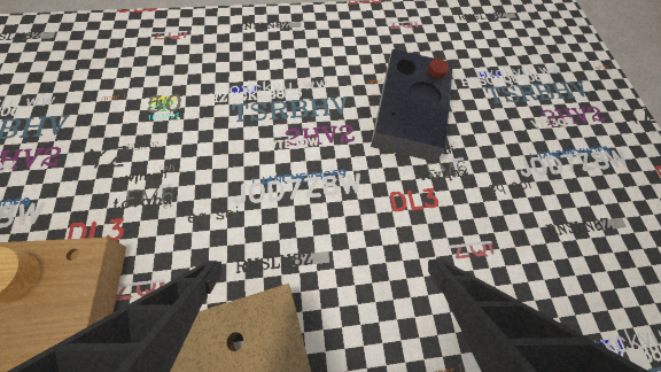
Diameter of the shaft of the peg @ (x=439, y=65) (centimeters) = 2
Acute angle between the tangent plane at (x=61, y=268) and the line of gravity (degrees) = 90
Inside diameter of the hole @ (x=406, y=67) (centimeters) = 2
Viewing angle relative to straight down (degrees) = 23
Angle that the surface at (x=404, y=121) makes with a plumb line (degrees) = 90
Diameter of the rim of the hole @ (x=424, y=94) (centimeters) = 4
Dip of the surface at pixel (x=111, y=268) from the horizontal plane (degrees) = 90
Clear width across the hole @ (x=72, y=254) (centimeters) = 1
